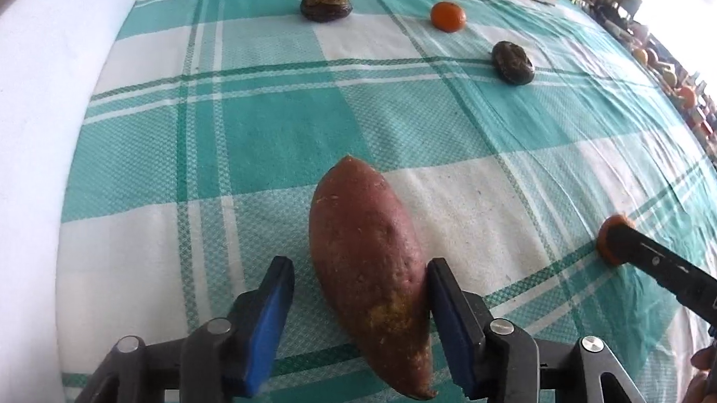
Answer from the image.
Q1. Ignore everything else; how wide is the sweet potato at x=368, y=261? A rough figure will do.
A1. 4 cm.

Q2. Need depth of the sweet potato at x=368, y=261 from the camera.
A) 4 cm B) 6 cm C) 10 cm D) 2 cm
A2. C) 10 cm

